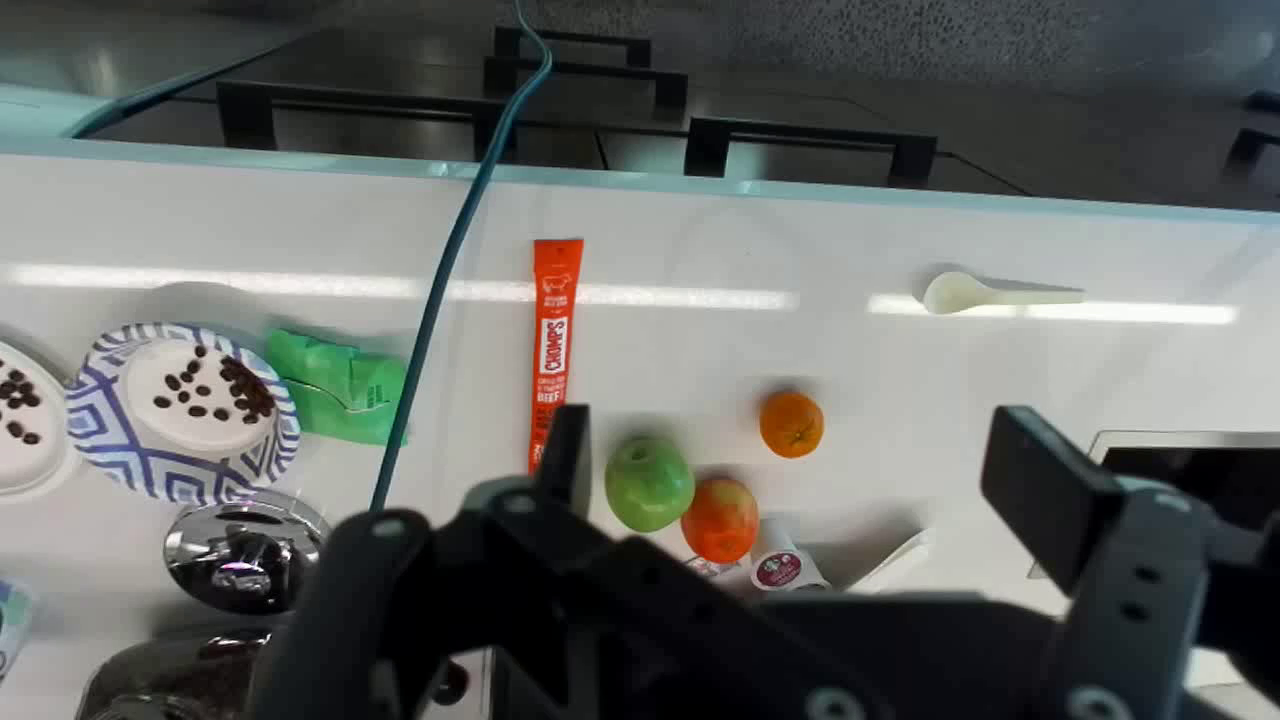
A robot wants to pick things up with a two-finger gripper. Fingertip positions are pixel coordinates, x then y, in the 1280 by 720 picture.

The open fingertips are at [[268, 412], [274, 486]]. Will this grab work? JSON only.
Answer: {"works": false, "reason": "slips"}

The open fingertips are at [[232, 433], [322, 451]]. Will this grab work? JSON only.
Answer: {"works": true}

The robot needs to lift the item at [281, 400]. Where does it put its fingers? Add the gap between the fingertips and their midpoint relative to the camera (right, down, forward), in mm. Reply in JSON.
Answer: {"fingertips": [[254, 428], [307, 455]], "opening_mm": 43, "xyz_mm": [-274, 60, 552]}

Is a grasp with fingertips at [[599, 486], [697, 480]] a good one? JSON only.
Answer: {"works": true}

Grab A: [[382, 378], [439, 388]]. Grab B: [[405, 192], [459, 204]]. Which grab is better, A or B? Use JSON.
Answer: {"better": "A", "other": "finger_hits_object"}

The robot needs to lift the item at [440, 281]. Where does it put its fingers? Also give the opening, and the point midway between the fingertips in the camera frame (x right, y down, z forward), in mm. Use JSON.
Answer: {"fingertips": [[410, 300], [454, 314]], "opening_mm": 30, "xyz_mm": [-142, -37, 491]}

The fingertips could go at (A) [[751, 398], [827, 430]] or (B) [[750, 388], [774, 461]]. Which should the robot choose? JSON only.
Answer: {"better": "A", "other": "slips"}

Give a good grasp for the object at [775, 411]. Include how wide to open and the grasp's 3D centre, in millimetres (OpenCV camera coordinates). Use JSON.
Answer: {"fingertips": [[749, 437], [827, 397]], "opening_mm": 71, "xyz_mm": [117, 45, 603]}

